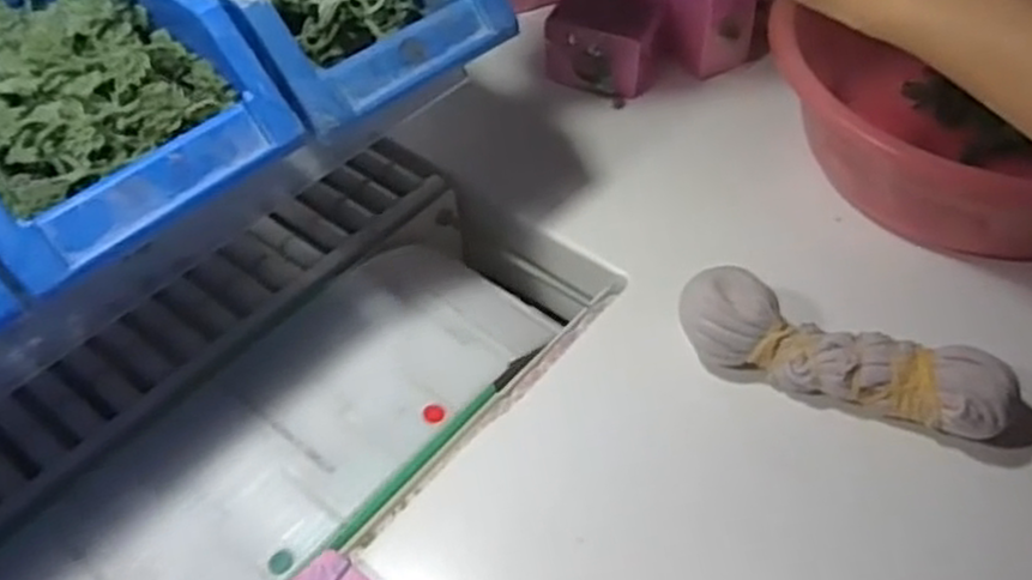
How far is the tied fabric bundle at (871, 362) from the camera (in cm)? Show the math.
Endpoints: (678, 304), (1016, 422)
Actual size ≈ 18.0 cm
Size in the image = √((1016 − 678)² + (422 − 304)²) = 358 px
Focal length ≈ 890 px
Depth = focal length × actual size / size in the image = 890 × 18.0 / 358 = 44.7 cm
